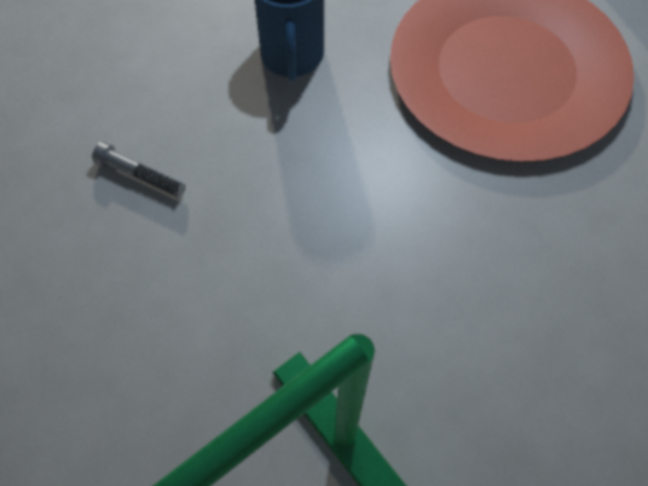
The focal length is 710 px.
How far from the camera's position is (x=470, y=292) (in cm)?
66.2

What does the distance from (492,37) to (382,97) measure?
0.471 feet

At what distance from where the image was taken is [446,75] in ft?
2.505

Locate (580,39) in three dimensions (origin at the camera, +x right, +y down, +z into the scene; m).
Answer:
(0.274, -0.219, 0.778)

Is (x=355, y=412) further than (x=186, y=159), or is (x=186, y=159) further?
(x=186, y=159)

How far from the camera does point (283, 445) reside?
0.602 m

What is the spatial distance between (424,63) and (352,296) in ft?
0.902

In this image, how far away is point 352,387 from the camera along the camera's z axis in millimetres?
414

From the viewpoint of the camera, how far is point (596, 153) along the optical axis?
72.6cm

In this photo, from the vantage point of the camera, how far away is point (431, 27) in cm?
78.4

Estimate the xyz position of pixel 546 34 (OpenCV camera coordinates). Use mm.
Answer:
(241, -227, 787)

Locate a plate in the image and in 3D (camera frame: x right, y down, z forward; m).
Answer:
(512,67), at (0.199, -0.187, 0.768)

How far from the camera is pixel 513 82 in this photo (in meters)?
0.759

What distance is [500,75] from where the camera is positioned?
76.4 cm

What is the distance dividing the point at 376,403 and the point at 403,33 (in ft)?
1.309

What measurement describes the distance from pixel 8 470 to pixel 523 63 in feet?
2.095

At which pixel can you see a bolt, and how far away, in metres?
(135, 170), 0.696 metres

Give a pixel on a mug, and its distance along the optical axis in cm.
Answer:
[290, 20], 68.4 cm
